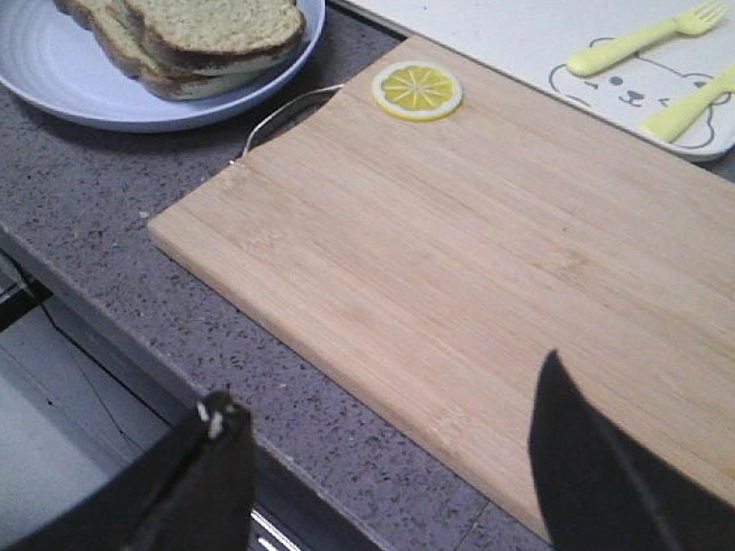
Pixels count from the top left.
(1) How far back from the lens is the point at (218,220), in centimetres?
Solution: 34.0 cm
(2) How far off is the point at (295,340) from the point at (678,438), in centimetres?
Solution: 17.2 cm
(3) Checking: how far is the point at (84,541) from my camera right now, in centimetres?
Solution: 7.1 cm
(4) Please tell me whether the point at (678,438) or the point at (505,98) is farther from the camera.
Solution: the point at (505,98)
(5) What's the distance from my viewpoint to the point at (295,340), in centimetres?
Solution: 30.4 cm
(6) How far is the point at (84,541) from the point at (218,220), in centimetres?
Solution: 28.0 cm
